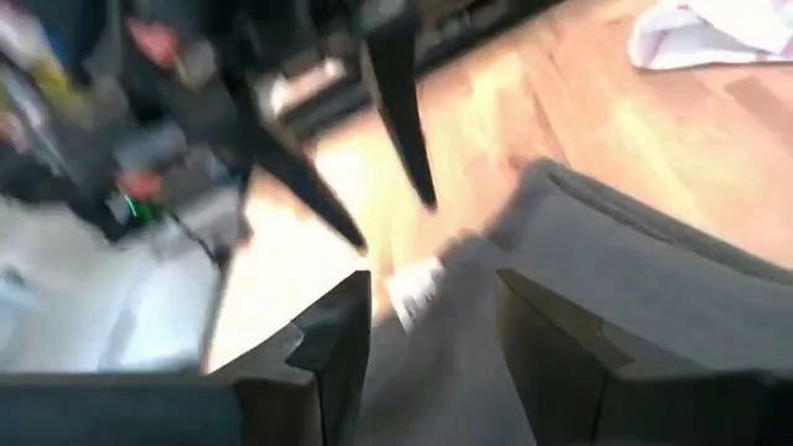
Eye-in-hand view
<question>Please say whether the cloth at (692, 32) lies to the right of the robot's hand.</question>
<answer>Yes</answer>
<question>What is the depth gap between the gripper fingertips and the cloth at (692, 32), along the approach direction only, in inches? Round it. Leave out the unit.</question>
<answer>7</answer>
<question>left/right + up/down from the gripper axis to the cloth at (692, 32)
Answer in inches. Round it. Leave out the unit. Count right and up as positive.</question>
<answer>[7, 3]</answer>
